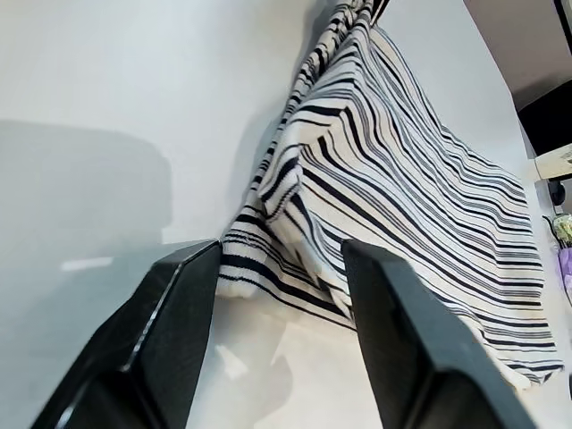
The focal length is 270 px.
depth of the T-shirt located at x=402, y=179 - 8.3 inches
the spot at pixel x=48, y=131 depth estimate - 3.4 inches
the spot at pixel x=227, y=266 depth value - 4.0 inches
estimated 3D distance, the T-shirt located at x=402, y=179 to the spot at pixel x=54, y=96 - 8.2 inches
Euclidean distance the spot at pixel x=138, y=302 to the spot at pixel x=295, y=396 - 3.3 inches
depth of the spot at pixel x=138, y=302 - 2.4 inches
